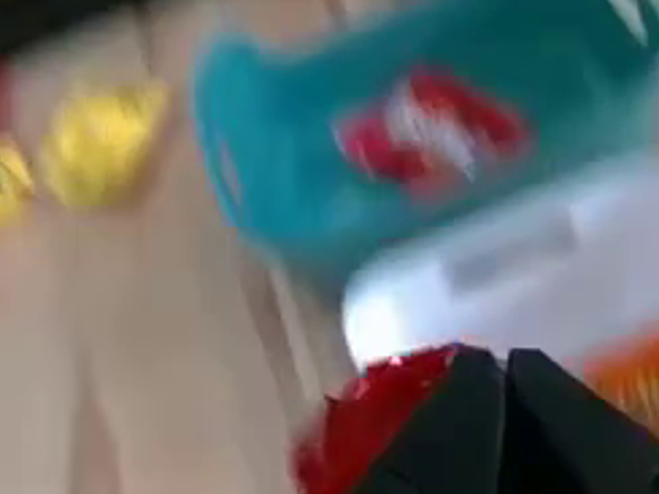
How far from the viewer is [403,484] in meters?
0.07

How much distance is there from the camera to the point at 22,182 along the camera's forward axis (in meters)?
0.53

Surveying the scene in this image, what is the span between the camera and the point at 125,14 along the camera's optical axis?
606mm

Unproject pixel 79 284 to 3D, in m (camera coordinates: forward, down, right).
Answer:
(0.494, 0.020, -0.134)

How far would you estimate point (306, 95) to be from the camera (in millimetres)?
473

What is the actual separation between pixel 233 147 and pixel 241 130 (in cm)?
1.5

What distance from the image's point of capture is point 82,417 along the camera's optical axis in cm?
44.8

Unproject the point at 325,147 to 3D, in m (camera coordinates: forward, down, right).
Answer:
(0.477, -0.054, -0.001)

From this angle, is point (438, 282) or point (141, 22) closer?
point (438, 282)

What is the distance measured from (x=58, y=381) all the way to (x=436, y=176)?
0.719ft

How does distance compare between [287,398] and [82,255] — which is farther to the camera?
[82,255]

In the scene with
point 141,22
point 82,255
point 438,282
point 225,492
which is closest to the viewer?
point 438,282

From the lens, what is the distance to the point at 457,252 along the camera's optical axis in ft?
1.10

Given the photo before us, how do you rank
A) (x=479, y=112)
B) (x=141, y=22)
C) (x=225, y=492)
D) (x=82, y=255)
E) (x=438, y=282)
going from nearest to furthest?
(x=438, y=282) < (x=225, y=492) < (x=479, y=112) < (x=82, y=255) < (x=141, y=22)

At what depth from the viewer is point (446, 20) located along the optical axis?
0.46m

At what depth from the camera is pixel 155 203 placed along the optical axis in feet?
1.66

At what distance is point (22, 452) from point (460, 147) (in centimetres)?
26.3

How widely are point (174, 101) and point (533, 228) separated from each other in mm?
284

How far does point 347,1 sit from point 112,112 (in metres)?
0.16

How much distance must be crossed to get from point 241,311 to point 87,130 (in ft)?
0.54

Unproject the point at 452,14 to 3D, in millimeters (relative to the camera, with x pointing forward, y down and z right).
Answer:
(457, -123, 66)

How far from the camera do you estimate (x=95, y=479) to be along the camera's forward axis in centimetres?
42.7
